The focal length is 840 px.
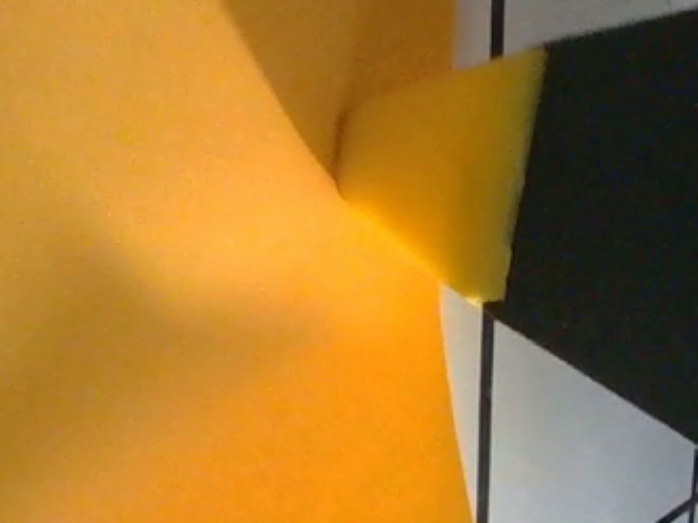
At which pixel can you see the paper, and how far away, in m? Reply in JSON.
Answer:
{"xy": [89, 287], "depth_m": 0.108}

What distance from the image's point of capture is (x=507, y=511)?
0.179 meters

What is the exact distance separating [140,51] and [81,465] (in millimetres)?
55

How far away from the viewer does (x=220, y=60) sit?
4.56 inches

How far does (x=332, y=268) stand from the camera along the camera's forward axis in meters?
0.135

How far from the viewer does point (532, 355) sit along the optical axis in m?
0.177

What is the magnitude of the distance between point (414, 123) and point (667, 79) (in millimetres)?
34

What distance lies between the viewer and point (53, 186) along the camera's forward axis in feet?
0.338

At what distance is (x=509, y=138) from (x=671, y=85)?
0.066 feet

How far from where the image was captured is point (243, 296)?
12.5 centimetres

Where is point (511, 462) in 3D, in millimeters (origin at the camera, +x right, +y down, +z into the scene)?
(35, 43, 178)

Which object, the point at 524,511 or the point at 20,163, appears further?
the point at 524,511

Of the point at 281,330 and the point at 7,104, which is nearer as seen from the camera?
the point at 7,104

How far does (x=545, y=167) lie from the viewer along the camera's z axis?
10.3 cm

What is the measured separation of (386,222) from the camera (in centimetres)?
12.3

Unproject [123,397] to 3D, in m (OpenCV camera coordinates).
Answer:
(-0.030, 0.018, 0.114)

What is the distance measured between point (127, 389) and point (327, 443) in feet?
0.131
